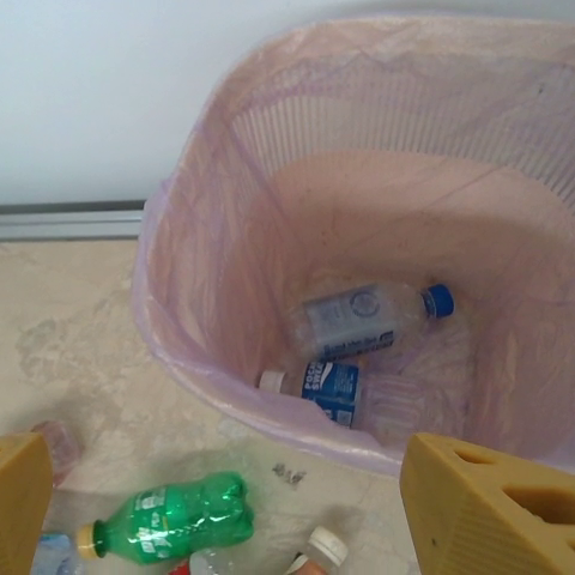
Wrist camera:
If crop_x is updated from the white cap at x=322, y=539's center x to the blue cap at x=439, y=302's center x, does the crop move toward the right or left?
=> right
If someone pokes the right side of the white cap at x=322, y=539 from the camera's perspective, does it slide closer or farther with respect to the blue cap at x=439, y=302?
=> farther
